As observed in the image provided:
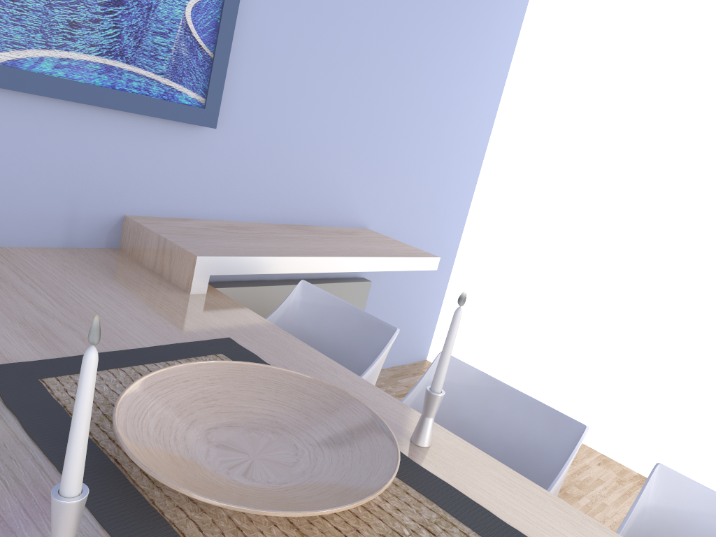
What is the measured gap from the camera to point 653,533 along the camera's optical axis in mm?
1337

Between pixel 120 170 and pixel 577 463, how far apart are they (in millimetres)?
2481

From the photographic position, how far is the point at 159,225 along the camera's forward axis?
2.13 metres

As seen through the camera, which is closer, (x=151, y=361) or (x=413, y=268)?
(x=151, y=361)

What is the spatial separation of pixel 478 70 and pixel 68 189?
2.24m

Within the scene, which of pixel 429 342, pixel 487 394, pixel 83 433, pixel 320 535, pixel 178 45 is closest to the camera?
pixel 83 433

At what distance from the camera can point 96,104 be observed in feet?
6.20

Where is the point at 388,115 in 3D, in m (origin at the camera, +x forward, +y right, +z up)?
(2.95, 0.14, 0.73)

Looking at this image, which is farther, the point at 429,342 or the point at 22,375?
the point at 429,342

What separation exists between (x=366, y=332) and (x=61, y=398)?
978 mm

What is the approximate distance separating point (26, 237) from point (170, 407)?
1.13 metres

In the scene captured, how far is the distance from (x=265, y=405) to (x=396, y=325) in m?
2.39

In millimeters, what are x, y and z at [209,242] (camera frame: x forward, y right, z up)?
(2069, -496, 87)

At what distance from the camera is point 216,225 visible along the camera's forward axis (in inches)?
92.3

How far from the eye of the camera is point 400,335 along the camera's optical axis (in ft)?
12.0

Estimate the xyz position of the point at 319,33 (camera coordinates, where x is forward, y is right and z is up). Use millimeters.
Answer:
(2500, -156, 946)

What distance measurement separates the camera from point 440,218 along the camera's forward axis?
3.55 m

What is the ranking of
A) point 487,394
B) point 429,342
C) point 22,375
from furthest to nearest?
1. point 429,342
2. point 487,394
3. point 22,375

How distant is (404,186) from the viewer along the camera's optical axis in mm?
3221

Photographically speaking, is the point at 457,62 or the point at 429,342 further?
the point at 429,342

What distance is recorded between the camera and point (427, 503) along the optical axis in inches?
43.7

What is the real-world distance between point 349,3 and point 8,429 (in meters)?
2.12

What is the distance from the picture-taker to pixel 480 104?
136 inches
